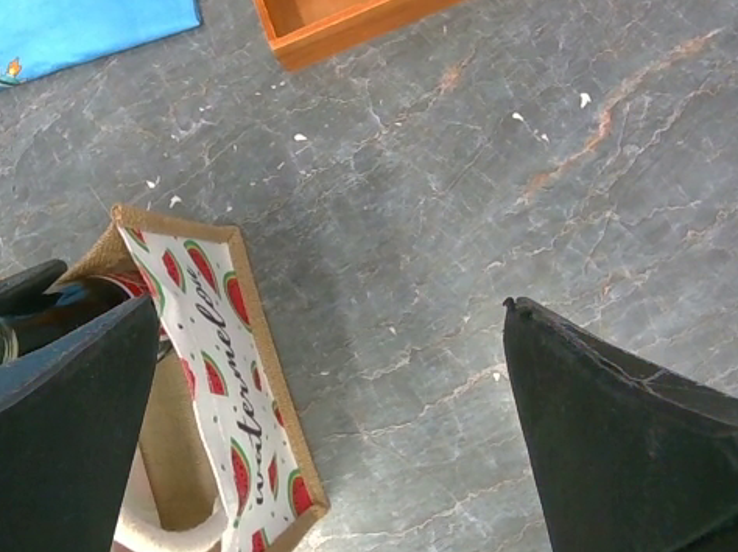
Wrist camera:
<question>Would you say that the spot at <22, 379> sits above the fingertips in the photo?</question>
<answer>No</answer>
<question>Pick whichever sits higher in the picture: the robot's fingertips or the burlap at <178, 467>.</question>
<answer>The robot's fingertips</answer>
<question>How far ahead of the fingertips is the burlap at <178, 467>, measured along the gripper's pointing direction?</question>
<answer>8.0 centimeters</answer>
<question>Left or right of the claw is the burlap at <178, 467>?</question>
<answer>Left</answer>
